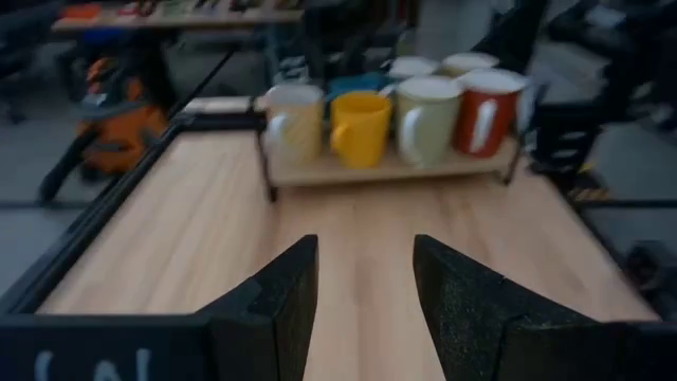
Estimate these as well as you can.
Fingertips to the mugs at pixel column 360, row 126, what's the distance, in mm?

410 mm

